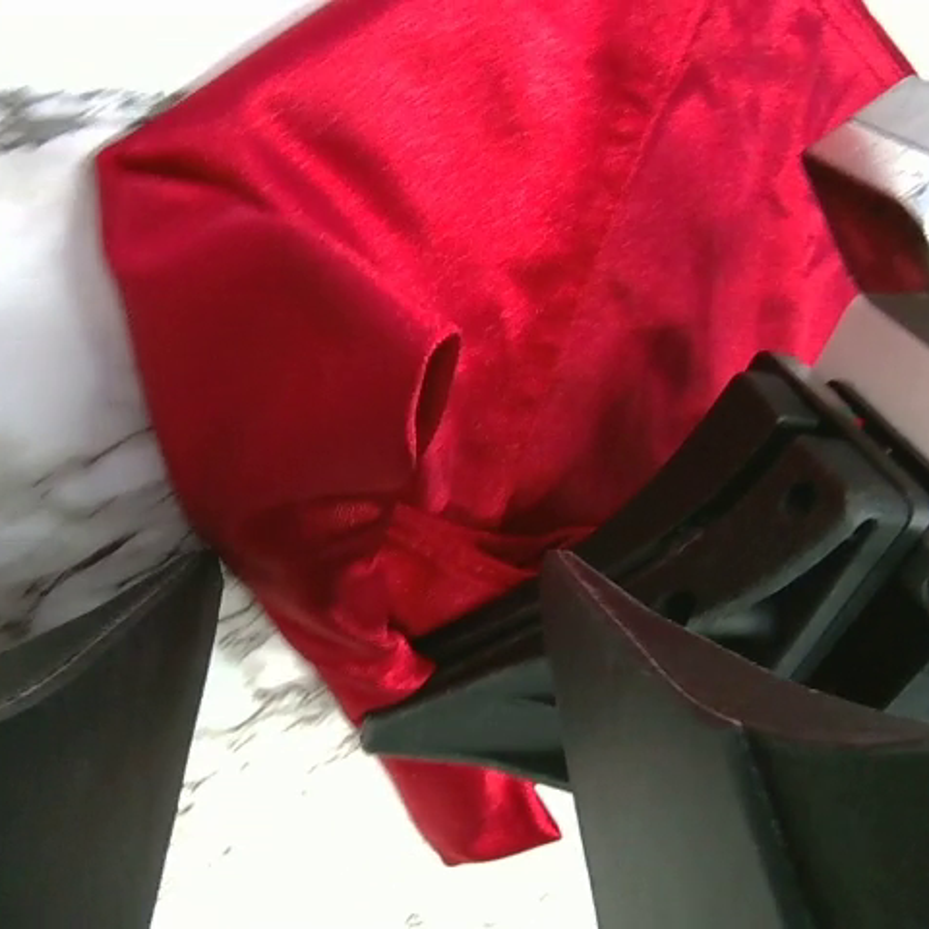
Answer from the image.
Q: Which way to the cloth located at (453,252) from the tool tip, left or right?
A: right
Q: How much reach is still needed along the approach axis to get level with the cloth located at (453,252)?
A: approx. 5.5 centimetres
